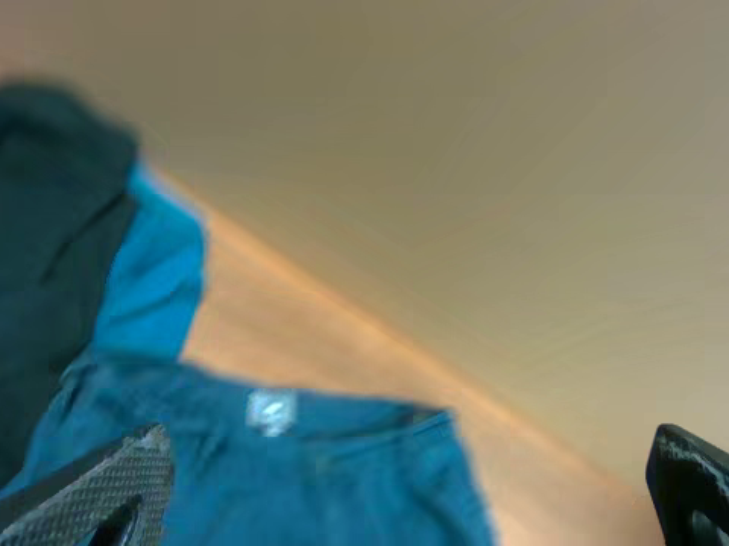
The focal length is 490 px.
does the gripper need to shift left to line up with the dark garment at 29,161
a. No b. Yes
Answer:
b
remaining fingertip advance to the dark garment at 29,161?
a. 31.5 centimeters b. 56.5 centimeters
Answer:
a
